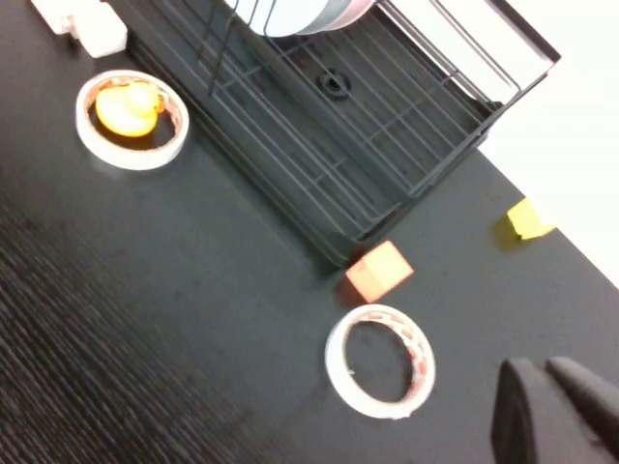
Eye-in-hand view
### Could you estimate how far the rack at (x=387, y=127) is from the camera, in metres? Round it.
0.62 m.

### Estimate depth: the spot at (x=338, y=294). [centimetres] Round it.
I'd say 53 cm.

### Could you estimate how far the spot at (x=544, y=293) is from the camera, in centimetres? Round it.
Its depth is about 63 cm.

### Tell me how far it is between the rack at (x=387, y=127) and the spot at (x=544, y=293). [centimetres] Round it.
Estimated: 24 cm.

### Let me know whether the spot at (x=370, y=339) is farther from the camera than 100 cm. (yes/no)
no

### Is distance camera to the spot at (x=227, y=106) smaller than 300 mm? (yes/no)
no

